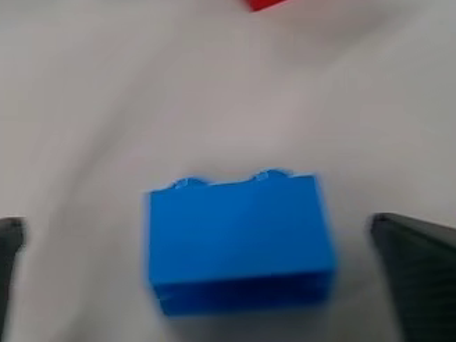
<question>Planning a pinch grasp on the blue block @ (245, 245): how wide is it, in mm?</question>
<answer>31 millimetres</answer>
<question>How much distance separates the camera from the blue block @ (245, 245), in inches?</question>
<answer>3.8 inches</answer>
